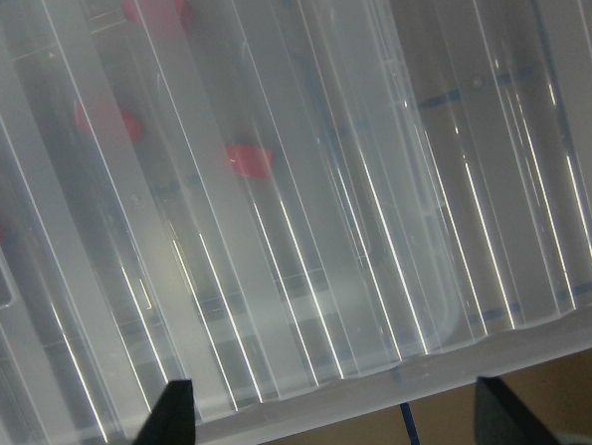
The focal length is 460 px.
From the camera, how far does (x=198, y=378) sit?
0.349 m

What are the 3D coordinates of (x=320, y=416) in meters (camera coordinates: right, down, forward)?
(0.018, 0.140, 0.333)

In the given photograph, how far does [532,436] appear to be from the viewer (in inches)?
4.33

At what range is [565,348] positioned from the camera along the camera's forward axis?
318 mm

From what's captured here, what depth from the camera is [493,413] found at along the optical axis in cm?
13.1

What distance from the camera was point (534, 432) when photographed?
111 millimetres

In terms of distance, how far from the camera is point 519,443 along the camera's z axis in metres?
0.115

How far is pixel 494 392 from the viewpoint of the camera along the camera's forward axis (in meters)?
0.132

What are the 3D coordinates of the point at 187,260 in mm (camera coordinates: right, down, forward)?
(-80, 28, 341)

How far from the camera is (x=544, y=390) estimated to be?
0.512 meters

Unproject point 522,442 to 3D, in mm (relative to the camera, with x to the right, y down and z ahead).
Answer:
(56, 55, 113)

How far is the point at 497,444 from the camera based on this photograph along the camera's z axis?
12.8 cm

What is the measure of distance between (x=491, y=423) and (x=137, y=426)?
0.302 meters
